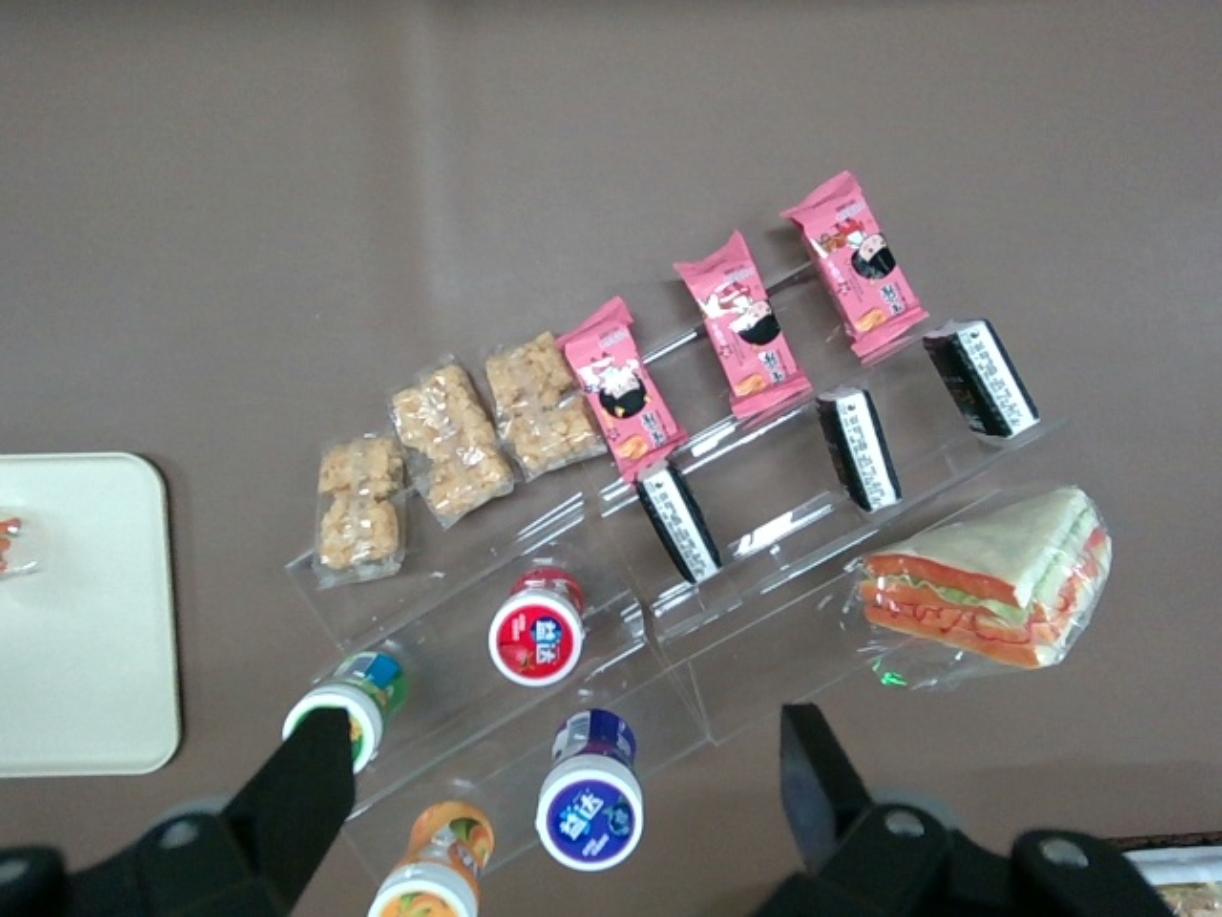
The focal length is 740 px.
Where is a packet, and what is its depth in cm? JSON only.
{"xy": [766, 377], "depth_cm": 52.6}
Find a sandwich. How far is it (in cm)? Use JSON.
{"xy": [1003, 583], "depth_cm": 35.0}
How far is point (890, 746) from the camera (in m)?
0.607
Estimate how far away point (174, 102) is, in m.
0.578
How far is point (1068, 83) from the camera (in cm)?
57.1
